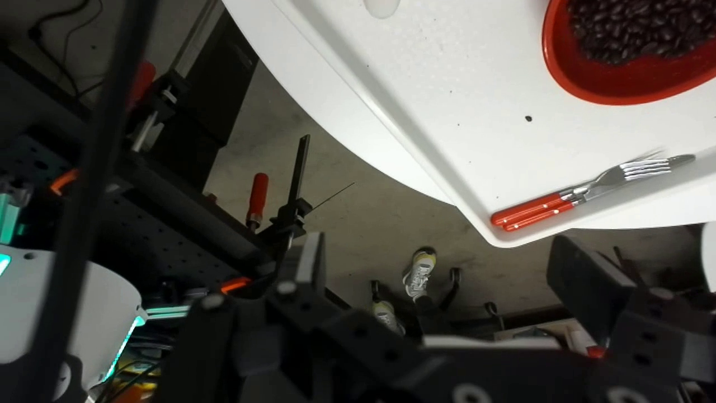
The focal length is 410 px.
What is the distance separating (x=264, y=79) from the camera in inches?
48.93

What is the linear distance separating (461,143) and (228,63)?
0.391m

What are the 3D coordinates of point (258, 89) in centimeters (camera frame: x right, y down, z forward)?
(-30.8, -34.8, 127.0)

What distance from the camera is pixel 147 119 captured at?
36.6 centimetres

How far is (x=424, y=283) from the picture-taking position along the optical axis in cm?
188.6

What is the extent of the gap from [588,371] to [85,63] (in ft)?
4.787

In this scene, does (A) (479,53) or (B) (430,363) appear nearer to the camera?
(B) (430,363)

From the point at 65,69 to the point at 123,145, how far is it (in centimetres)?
114.3

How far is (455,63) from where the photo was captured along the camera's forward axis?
1.223 feet

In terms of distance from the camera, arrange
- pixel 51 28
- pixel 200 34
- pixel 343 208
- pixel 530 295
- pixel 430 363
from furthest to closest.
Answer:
pixel 530 295, pixel 343 208, pixel 51 28, pixel 200 34, pixel 430 363

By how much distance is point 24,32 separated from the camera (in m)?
1.130

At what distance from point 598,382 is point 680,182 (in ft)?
1.579

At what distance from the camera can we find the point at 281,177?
154.4 cm

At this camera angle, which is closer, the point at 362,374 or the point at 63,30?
the point at 362,374

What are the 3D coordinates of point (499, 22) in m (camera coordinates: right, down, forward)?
(0.119, -0.150, 0.344)

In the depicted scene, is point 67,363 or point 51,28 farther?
point 51,28

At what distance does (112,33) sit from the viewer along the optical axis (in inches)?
44.43

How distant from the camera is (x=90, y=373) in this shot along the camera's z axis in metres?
0.406

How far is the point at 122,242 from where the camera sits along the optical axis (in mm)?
433

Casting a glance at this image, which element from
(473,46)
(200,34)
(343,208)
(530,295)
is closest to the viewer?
(473,46)

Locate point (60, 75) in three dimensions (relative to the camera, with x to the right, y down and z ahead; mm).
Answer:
(-888, -375, 1226)

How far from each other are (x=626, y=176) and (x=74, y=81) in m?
1.435

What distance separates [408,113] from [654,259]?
2.074 meters
